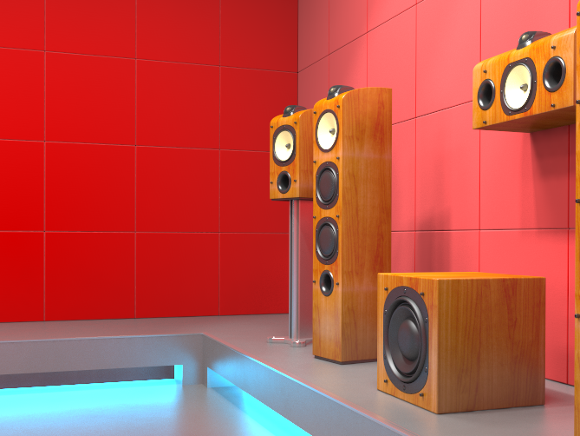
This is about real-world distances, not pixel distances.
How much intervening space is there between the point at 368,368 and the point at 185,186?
2165mm

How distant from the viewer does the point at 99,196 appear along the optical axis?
440 cm

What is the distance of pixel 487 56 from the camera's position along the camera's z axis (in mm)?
2895

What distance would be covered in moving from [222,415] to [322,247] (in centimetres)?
81

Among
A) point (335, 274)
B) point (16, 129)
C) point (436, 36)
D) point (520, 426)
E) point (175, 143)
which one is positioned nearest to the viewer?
point (520, 426)

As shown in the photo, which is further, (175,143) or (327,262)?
(175,143)

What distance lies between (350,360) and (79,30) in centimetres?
263

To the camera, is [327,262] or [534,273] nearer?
[534,273]

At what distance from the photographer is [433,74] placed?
10.7ft

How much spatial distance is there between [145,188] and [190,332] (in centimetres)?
106

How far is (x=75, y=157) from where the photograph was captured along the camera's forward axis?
436 centimetres

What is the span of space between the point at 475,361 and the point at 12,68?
322cm

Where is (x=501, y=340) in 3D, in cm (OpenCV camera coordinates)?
(58, 34, 209)

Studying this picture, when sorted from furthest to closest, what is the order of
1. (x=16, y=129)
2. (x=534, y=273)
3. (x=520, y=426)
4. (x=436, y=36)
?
(x=16, y=129) → (x=436, y=36) → (x=534, y=273) → (x=520, y=426)

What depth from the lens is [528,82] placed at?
233cm

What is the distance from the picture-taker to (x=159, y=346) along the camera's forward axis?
370 centimetres

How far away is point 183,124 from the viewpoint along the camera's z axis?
458 centimetres

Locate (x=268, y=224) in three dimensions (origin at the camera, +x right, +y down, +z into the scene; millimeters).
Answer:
(-133, 41, 4740)

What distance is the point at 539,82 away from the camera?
224 centimetres

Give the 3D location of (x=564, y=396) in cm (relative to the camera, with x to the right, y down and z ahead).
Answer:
(82, 53, 226)

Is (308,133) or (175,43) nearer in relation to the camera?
(308,133)

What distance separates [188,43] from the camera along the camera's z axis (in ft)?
15.1

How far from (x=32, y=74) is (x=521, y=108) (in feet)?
9.63
